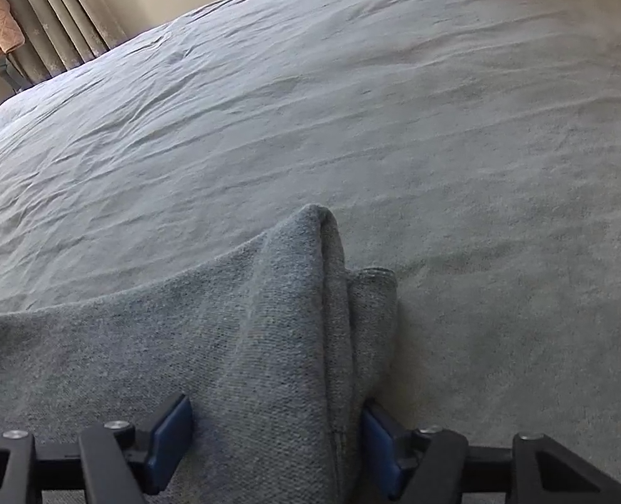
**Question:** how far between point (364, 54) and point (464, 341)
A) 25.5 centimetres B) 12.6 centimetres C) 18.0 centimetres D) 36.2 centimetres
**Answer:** D

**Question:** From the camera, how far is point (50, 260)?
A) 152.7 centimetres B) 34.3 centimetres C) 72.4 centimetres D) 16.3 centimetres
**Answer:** B

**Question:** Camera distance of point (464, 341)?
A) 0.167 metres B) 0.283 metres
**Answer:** A

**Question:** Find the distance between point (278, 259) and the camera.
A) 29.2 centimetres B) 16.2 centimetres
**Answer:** B

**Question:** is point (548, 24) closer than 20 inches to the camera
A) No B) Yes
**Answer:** B

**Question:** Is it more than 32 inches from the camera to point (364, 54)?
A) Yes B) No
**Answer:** B

